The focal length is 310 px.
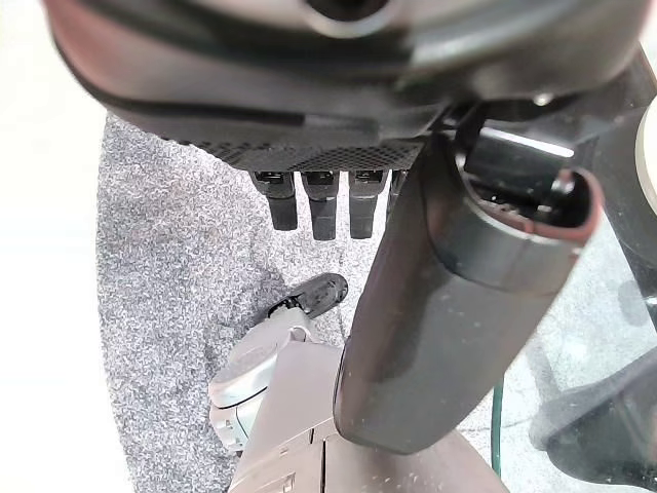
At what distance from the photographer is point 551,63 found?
44mm

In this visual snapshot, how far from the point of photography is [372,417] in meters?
0.081

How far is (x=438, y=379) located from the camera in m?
0.066

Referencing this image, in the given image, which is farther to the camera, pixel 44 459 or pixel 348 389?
pixel 44 459

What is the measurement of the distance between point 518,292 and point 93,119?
0.797m

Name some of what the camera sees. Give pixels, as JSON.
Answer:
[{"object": "grey carpet", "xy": [176, 267]}]

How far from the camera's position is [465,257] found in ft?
0.164

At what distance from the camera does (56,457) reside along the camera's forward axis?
53.1 centimetres

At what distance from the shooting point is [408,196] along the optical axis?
0.200 feet

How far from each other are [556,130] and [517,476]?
29.94 inches

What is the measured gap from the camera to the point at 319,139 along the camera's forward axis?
0.064 meters

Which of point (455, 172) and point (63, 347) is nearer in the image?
point (455, 172)

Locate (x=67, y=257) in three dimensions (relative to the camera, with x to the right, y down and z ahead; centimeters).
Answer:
(-50.1, -0.5, 56.5)

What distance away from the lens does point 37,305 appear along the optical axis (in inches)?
21.65

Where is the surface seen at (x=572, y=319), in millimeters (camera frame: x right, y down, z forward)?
(463, 121, 637)

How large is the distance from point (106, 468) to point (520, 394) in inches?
30.24

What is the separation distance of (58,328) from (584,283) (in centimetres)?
100.6
